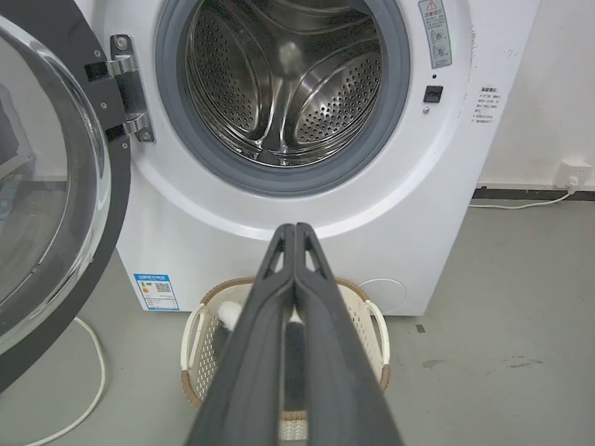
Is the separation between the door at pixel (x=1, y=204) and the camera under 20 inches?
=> yep
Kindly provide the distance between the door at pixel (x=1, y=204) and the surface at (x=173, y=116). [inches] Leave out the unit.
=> 8.8
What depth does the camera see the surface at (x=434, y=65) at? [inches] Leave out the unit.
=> 15.0
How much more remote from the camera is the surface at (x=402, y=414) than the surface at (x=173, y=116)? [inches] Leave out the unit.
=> 3.7
